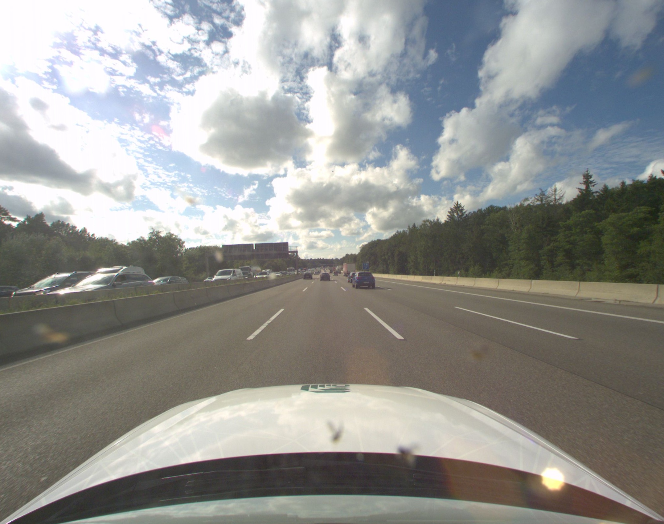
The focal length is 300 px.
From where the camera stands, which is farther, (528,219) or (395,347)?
(528,219)

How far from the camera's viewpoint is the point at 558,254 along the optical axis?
55.9 metres

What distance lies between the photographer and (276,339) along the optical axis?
676 centimetres

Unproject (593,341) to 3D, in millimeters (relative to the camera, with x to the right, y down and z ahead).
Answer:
(5360, 1628, 6315)

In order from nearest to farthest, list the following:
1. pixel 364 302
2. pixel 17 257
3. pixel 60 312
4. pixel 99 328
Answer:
pixel 60 312 → pixel 99 328 → pixel 364 302 → pixel 17 257

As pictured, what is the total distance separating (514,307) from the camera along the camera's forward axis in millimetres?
12027

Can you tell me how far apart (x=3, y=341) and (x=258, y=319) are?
19.0 feet

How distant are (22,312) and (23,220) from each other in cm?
8781

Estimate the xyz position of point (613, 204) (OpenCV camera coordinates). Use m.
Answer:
(47.52, -9.48, 52.89)

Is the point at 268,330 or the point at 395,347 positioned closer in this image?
the point at 395,347

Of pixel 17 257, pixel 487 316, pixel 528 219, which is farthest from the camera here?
pixel 528 219

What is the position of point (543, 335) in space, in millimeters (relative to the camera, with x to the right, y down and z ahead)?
(4722, 1641, 6873)

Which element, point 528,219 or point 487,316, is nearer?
point 487,316

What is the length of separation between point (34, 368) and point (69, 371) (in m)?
0.84

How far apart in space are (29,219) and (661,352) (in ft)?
277

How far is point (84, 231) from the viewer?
77.6 metres

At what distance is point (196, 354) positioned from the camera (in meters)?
5.59

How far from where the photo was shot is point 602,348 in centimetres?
572

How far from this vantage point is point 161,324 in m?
8.81

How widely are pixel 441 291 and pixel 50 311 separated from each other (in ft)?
69.8

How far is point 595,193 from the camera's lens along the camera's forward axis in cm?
5604

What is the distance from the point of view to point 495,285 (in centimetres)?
2315

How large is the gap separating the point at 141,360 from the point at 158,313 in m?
6.28
